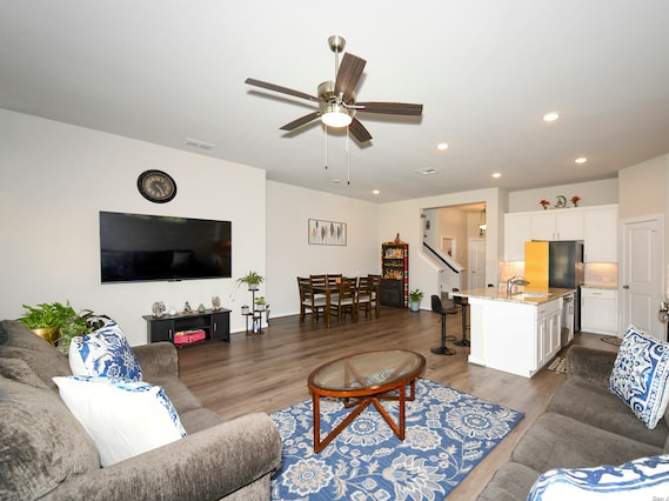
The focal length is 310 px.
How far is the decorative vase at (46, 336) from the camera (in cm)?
242.0
